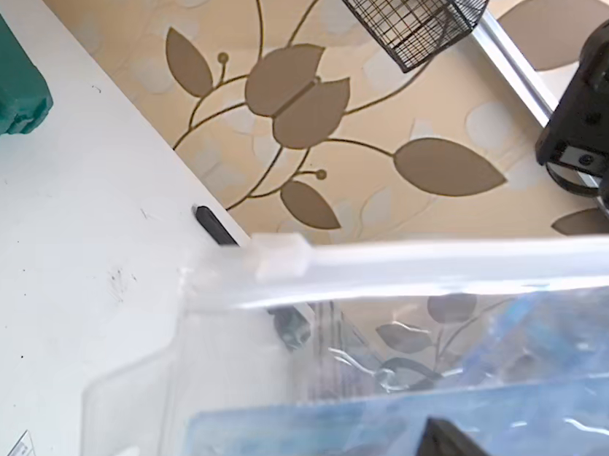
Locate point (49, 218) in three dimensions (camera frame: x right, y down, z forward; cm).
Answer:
(-24.2, -0.6, 42.5)

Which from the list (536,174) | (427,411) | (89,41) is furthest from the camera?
(536,174)

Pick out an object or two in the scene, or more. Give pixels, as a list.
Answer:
- blue ruler (302, 446)
- slider (280, 257)

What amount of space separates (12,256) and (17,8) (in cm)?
36.1

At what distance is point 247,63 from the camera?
727mm

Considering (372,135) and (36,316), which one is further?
(372,135)

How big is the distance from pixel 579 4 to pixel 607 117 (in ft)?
1.669

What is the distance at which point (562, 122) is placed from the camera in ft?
0.936

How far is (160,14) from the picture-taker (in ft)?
2.264

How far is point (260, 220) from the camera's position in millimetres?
851

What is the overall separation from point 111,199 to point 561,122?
0.417m

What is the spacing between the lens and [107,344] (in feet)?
1.365

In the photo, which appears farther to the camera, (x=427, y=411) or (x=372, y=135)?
(x=372, y=135)

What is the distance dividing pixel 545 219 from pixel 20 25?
2.578 ft

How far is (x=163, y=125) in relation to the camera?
2.537 ft

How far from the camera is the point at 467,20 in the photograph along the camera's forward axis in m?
0.660

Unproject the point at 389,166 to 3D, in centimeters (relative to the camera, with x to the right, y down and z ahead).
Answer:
(11.8, -9.3, 80.3)

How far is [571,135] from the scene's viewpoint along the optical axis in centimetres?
28.8
